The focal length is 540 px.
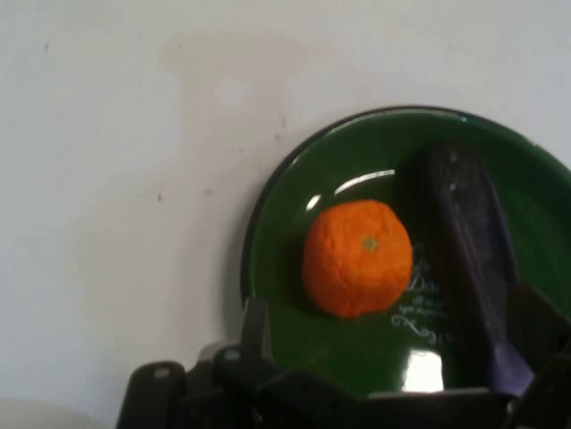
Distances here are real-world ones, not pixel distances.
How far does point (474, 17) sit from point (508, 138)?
0.13 meters

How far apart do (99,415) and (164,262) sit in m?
0.09

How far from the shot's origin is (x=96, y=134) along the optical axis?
1.147 ft

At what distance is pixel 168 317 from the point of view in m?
0.31

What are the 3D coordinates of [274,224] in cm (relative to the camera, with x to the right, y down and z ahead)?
(-0.7, 0.7, 32.2)

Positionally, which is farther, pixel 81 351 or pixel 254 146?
pixel 254 146

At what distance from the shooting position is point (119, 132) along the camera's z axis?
1.154ft

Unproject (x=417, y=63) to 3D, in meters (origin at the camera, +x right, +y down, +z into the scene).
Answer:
(0.097, -0.111, 0.401)

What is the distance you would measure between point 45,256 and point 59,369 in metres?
0.07

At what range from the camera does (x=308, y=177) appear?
13.28 inches

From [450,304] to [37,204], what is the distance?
25.2 centimetres

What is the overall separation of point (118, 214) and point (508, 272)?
229mm

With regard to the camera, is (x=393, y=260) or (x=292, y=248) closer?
(x=393, y=260)

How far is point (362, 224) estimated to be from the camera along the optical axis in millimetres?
289

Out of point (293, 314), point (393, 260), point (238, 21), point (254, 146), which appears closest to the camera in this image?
point (393, 260)

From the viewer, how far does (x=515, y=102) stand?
0.40 meters

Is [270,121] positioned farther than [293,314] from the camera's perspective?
Yes

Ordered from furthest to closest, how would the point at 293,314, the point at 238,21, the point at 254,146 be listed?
the point at 238,21, the point at 254,146, the point at 293,314

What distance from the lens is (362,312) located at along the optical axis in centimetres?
30.2

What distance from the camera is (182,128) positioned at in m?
0.36

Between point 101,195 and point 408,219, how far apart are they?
0.19 m

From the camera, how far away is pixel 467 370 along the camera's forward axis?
0.982 ft

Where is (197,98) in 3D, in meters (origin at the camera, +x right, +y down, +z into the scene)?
(-0.060, -0.078, 0.368)
